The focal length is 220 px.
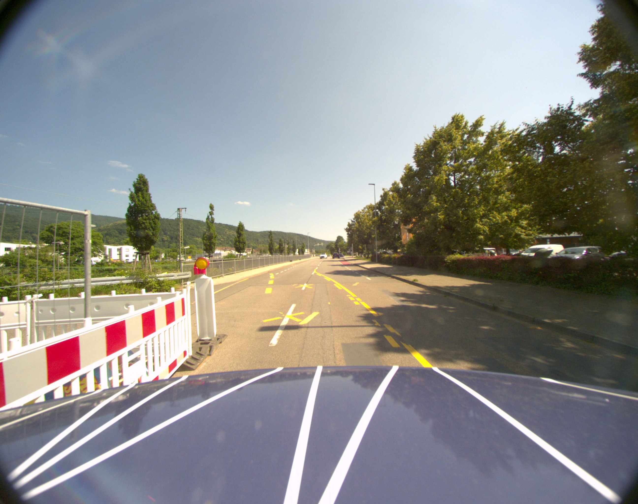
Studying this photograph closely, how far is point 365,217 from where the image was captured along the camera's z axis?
141ft

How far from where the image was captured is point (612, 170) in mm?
5713

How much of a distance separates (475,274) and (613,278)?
194 inches

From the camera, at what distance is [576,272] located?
6.53 m

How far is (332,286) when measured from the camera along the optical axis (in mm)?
11429

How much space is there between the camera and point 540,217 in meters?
7.04

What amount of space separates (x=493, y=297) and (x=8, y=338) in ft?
35.6

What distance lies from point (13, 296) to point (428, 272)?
18482mm

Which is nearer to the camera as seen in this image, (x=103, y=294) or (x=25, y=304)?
(x=25, y=304)

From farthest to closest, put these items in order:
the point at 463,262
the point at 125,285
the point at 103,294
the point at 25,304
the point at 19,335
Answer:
1. the point at 463,262
2. the point at 125,285
3. the point at 103,294
4. the point at 25,304
5. the point at 19,335

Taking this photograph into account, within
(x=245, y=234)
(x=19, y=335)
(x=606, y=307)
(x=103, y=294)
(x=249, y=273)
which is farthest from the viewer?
(x=245, y=234)

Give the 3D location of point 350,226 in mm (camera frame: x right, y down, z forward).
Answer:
(6052, -5673, 45134)

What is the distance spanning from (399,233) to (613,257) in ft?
69.9

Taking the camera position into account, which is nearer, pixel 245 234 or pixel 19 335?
pixel 19 335

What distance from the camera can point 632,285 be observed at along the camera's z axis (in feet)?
17.8

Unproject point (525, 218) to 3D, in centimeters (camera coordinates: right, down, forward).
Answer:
(722, -127, 789)

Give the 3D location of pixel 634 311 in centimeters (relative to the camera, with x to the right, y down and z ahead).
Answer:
(737, 133, 525)

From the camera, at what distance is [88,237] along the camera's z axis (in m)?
77.3

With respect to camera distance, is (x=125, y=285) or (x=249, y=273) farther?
(x=249, y=273)

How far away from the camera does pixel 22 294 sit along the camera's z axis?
285 inches

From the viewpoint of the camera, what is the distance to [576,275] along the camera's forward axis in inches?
260

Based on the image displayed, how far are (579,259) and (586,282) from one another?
15480 millimetres

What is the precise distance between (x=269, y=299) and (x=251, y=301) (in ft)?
2.25
